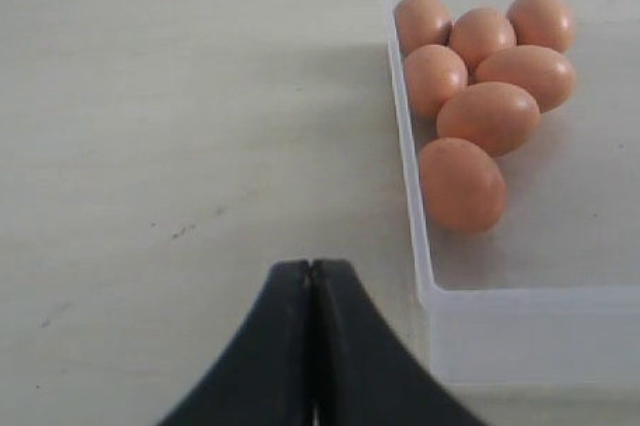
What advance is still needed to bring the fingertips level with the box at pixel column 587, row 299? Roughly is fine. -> 10 centimeters.
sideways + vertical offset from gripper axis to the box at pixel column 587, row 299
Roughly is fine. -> Right: 10 centimeters, then down: 7 centimeters.
